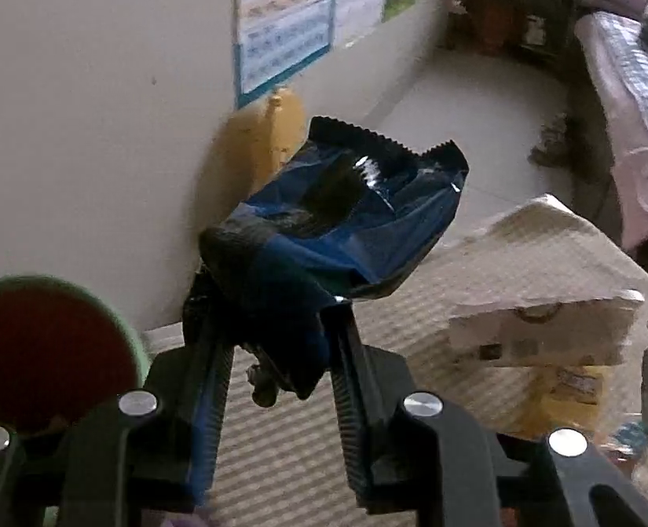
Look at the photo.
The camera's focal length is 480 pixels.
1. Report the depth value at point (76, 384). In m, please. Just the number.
0.436
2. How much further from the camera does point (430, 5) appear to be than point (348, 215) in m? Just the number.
1.660
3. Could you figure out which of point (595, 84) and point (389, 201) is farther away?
point (595, 84)
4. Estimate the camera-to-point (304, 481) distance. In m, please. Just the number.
0.322
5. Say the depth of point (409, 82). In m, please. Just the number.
1.849
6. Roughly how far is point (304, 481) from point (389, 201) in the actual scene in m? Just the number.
0.256
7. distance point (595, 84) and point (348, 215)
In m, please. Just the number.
1.497
